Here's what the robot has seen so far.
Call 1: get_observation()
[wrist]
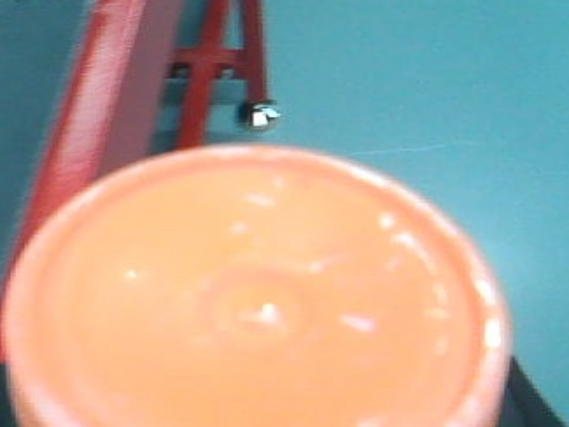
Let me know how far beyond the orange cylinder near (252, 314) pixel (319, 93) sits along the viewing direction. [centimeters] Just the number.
148.5
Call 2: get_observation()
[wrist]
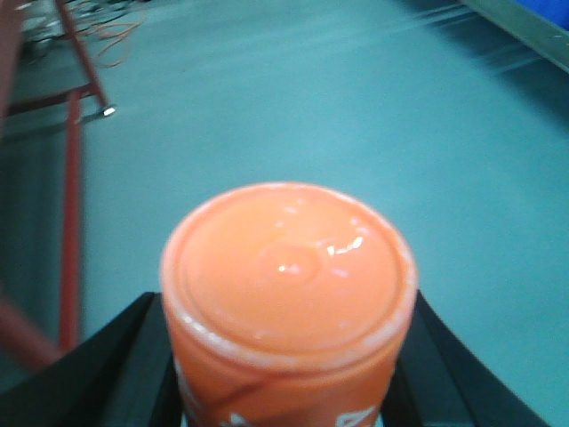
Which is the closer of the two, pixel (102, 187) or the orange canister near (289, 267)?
orange canister near (289, 267)
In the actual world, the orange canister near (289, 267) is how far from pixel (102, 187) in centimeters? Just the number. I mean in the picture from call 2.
161.0
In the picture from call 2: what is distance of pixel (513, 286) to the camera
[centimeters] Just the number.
120.9
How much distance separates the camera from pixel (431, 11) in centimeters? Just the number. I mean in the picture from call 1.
170.8
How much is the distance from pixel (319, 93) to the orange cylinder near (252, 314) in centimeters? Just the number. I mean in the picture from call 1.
150.4
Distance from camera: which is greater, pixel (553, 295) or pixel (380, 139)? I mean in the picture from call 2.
pixel (380, 139)
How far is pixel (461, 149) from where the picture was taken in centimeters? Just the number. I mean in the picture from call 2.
157.4
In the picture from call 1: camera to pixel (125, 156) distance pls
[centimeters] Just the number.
50.2
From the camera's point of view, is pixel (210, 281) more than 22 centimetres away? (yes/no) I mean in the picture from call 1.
no
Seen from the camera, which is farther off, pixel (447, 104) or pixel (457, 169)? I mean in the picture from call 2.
pixel (447, 104)
